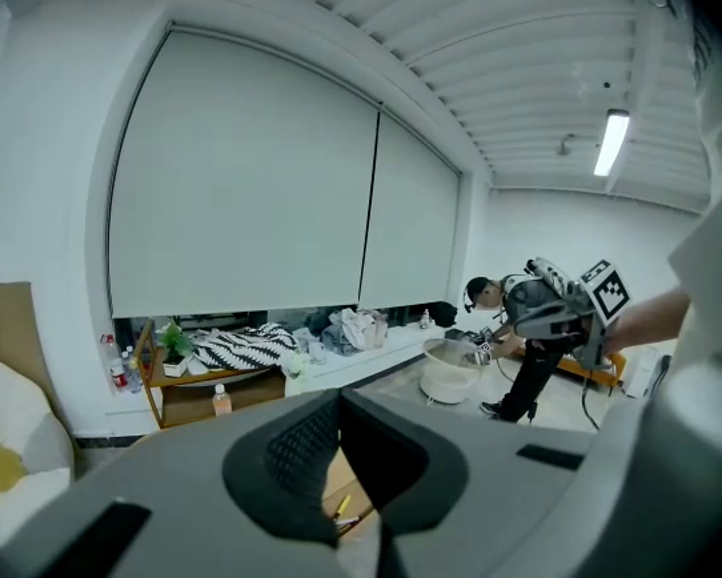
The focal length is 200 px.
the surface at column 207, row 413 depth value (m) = 0.64
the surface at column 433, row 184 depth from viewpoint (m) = 2.25
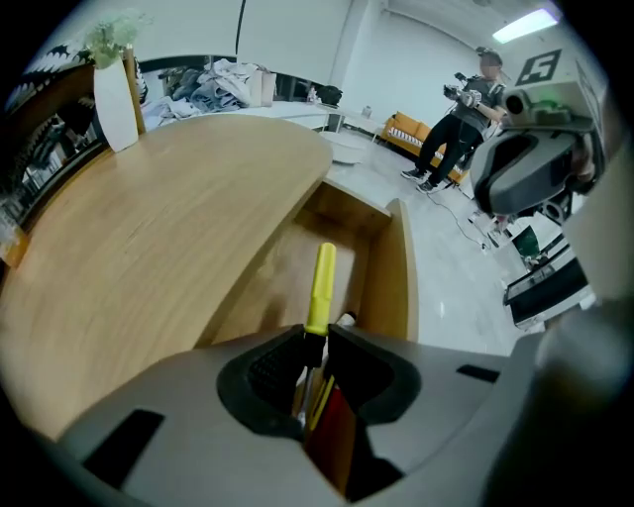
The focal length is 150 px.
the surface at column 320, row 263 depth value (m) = 0.12
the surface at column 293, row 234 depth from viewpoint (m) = 0.23
